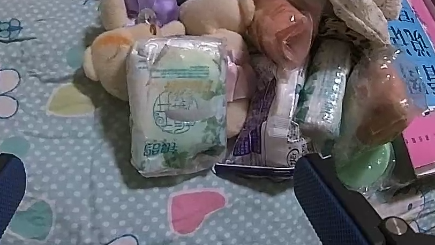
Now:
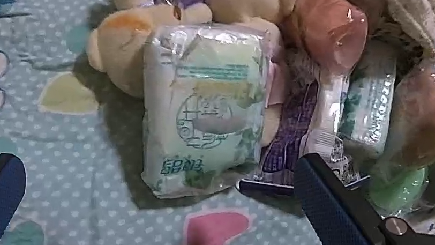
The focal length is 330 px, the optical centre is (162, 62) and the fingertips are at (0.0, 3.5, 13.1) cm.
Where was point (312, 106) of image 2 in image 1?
[271, 98]
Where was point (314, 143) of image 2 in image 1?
[272, 128]
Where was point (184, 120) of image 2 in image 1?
[159, 111]
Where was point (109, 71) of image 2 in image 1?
[101, 80]
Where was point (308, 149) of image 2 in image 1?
[268, 133]
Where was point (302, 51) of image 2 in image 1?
[263, 54]
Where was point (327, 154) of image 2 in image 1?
[284, 136]
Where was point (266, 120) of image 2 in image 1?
[231, 111]
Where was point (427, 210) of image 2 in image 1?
[400, 188]
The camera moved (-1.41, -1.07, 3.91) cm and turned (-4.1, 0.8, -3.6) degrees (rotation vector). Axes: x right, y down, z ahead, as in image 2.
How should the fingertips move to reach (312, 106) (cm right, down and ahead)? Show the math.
Same point in image 1: (271, 98)
Lens distortion: too large to triangulate
Estimated depth ≈ 15.5 cm
Right of the camera ≈ 7.7 cm
Down from the camera ≈ 2.3 cm
From the fingertips = (right, down, depth) - fingertips = (7.7, 2.3, 15.5) - (0.0, 3.5, 13.1) = (7.7, -1.2, 2.4) cm
Would closing now pinch that exact spot? no
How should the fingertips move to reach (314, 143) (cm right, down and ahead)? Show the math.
Same point in image 1: (272, 128)
Lens distortion: too large to triangulate
Estimated depth ≈ 14.4 cm
Right of the camera ≈ 7.4 cm
Down from the camera ≈ 3.9 cm
From the fingertips = (right, down, depth) - fingertips = (7.4, 3.9, 14.4) - (0.0, 3.5, 13.1) = (7.4, 0.4, 1.3) cm
Would closing now pinch that exact spot? no
